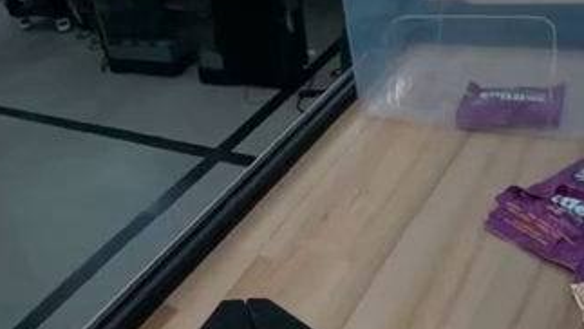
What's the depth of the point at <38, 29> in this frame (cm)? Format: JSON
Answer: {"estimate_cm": 398.6}
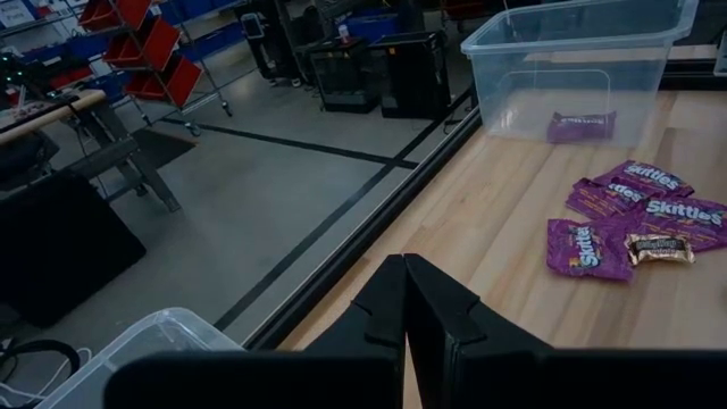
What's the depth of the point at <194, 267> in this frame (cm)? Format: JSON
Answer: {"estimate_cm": 194.2}
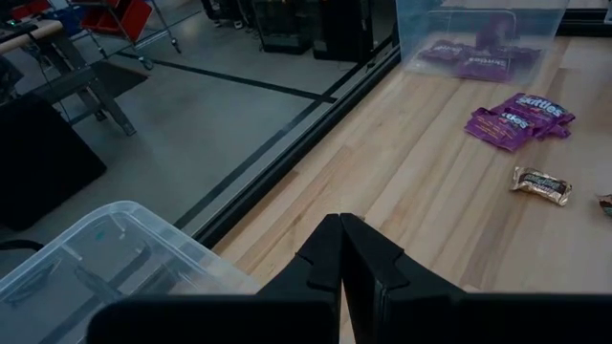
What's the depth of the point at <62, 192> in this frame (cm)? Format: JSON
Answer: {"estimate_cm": 193.2}
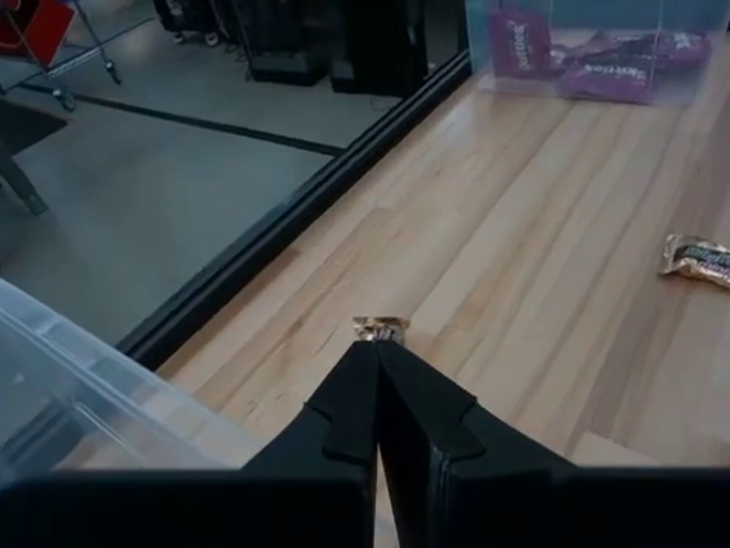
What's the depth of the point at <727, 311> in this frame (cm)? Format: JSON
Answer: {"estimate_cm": 30.5}
